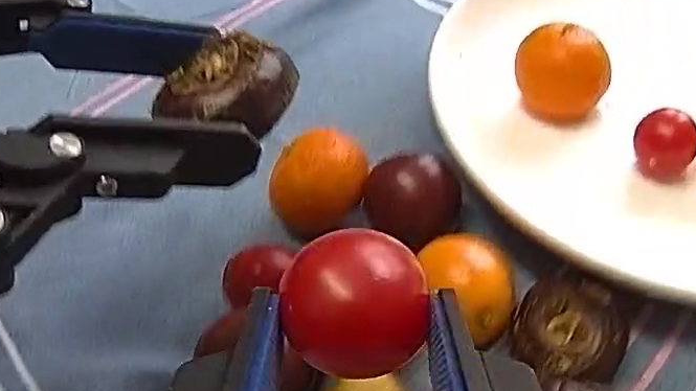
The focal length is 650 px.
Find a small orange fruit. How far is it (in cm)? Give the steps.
Position in the image: (471, 266)
Edge pixels: (439, 237), (509, 323)
Size in the image = √((509 - 439)² + (323 - 237)²) = 111 px
True size ≈ 3.8 cm
Depth = focal length × true size / size in the image = 650 × 3.8 / 111 = 22.3 cm
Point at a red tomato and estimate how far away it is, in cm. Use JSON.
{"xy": [355, 294], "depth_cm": 11.3}
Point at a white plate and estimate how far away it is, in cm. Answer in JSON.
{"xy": [687, 16], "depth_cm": 33.2}
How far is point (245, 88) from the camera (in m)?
0.161
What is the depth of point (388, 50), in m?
0.360
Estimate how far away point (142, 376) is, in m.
0.226
